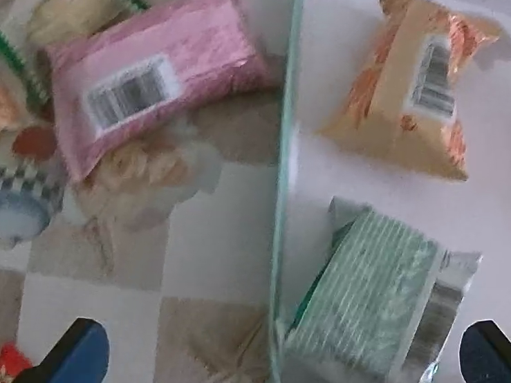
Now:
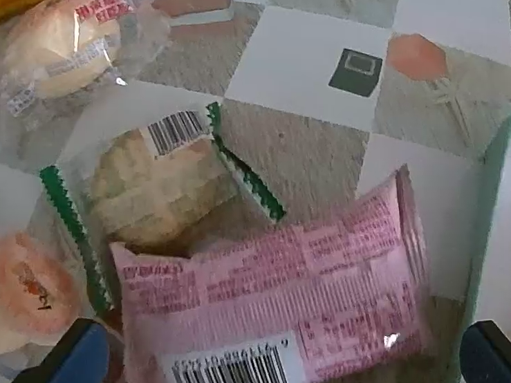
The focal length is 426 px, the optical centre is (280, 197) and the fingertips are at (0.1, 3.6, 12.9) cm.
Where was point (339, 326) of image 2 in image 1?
[194, 46]
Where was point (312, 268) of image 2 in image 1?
[173, 15]
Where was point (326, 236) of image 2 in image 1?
out of view
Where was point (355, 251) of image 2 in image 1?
[199, 3]
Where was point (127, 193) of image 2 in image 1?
[52, 24]
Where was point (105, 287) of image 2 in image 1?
[40, 88]
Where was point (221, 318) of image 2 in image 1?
[117, 53]
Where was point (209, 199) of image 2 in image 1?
[107, 13]
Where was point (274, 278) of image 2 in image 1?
[149, 24]
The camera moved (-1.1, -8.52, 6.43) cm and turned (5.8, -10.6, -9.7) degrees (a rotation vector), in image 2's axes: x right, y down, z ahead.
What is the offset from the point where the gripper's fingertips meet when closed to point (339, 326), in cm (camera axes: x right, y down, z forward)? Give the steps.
In image 1: (194, 46)
Lens distortion: too large to triangulate
Depth by eye: about 11.6 cm
Right of the camera: about 1.7 cm
Down from the camera: about 3.7 cm
Offset = (right, down, depth) - fingertips = (1.7, 3.7, 11.6) - (0.1, 3.6, 12.9) = (1.6, 0.1, -1.3) cm
Between the fingers? yes
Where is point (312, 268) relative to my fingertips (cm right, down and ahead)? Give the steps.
In image 1: (173, 15)
Lens distortion: too large to triangulate
Depth by eye: about 11.6 cm
Right of the camera = (x - centre x) * depth / focal length = (312 - 280) * 11.6 / 426 = 0.9 cm
Down from the camera = (y - centre y) * depth / focal length = (268 - 197) * 11.6 / 426 = 1.9 cm
Offset = (right, down, depth) - fingertips = (0.9, 1.9, 11.6) - (0.1, 3.6, 12.9) = (0.8, -1.7, -1.3) cm
Between the fingers? no
